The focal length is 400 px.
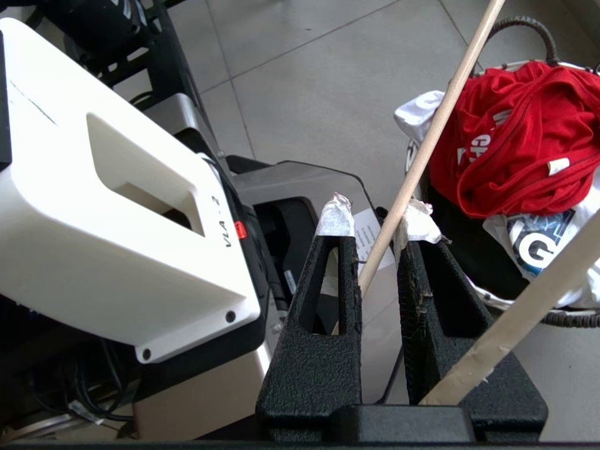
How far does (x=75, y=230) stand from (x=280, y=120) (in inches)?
37.15

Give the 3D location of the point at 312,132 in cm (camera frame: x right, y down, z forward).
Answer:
(3.4, -24.7, 109.8)

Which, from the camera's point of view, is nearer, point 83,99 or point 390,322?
point 83,99

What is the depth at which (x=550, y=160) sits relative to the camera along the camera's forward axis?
46.0cm

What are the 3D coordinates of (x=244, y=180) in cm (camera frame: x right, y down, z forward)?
(-10.6, -8.5, 80.4)

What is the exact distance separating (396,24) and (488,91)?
0.73 meters

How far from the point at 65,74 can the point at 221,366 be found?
0.920 ft

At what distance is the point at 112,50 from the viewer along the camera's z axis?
1.902 ft

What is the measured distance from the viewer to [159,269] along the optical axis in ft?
1.05

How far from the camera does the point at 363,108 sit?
1.06 metres

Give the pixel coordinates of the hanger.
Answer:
(432,137)

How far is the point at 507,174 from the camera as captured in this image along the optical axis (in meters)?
0.48

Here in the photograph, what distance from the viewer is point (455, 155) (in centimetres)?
52.5

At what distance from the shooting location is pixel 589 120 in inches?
19.16

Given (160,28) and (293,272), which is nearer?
(160,28)

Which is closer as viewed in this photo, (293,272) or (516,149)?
(516,149)

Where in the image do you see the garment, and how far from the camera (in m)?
(525, 143), 0.461 m

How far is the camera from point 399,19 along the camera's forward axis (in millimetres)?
1104

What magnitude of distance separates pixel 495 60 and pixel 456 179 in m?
0.63
